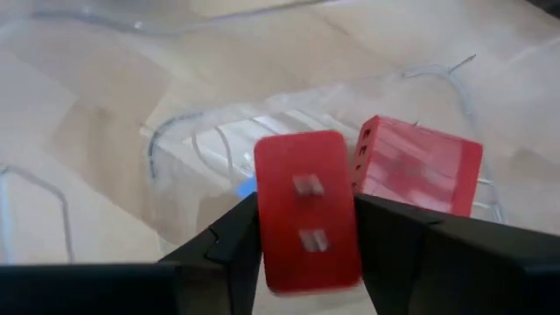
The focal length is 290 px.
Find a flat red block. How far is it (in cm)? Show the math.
Position in the image: (306, 210)
Endpoints: (298, 133), (315, 291)
Size in pixels = √((315 - 298)² + (291 - 133)²) = 159 px
True size ≈ 4.5 cm
Depth = focal length · true size / size in pixels = 290 · 4.5 / 159 = 8.2 cm
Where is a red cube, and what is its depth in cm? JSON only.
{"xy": [420, 166], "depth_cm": 13.3}
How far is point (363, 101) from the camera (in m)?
0.201
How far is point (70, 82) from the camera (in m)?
0.196
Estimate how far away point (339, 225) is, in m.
0.081
